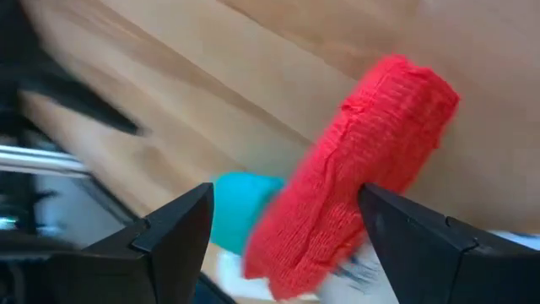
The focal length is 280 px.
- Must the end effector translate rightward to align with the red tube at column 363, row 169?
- Yep.
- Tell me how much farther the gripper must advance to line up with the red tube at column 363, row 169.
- Something like 0.008 metres.
